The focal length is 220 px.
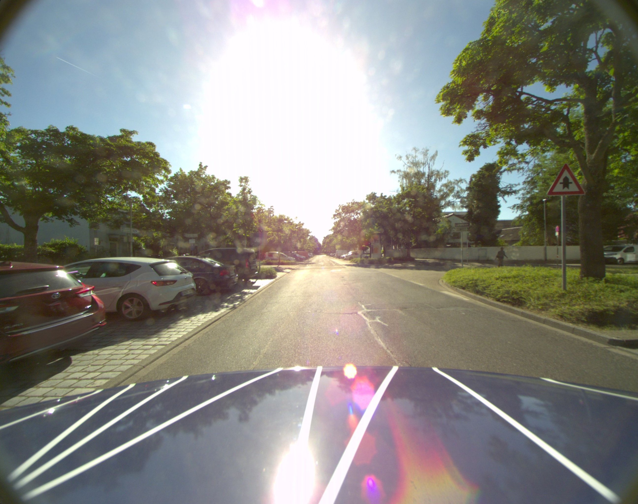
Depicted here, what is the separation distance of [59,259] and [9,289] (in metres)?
16.8

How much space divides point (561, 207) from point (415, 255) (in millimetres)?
17412

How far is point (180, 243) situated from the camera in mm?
36660

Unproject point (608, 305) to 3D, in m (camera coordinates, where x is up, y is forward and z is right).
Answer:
(-1.08, 4.76, 6.12)

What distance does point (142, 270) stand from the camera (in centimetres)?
534

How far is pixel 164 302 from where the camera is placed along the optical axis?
526cm

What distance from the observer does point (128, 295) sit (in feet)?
16.5

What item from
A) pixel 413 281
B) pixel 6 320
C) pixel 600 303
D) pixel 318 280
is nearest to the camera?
pixel 6 320

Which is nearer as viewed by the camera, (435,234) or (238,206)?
(238,206)

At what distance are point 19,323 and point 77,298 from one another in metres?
0.80

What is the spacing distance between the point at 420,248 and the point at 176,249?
38.2 metres

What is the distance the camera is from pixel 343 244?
217ft

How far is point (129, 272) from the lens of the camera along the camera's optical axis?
17.2ft

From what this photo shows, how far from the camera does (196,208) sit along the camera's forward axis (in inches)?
974

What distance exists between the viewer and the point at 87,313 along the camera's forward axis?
3529mm

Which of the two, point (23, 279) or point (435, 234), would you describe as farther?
point (435, 234)

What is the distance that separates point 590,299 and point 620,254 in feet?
92.2

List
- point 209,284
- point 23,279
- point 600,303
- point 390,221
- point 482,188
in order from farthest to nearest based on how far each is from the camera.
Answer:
point 482,188
point 390,221
point 209,284
point 600,303
point 23,279

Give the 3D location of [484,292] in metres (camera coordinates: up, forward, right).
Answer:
(-1.15, 6.78, 4.97)

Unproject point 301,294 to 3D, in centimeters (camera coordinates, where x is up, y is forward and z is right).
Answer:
(-159, 879, -72)

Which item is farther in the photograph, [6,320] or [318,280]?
[318,280]

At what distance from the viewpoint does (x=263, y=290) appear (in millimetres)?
10084

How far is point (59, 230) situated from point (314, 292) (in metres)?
29.2
